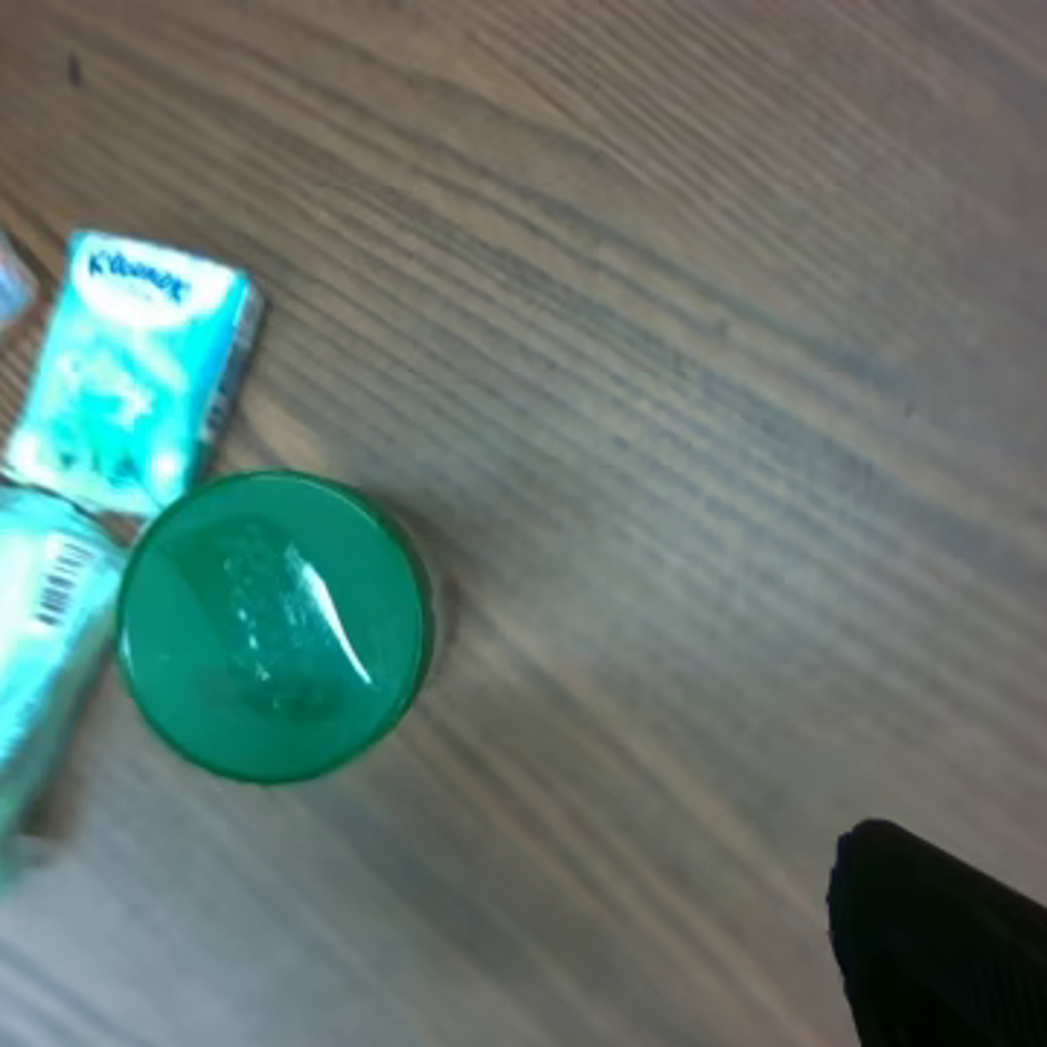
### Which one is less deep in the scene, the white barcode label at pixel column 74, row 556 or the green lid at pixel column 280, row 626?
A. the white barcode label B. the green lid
B

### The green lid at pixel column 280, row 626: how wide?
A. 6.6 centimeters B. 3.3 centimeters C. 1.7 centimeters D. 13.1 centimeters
A

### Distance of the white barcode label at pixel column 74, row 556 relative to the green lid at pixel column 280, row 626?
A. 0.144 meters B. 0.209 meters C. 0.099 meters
C

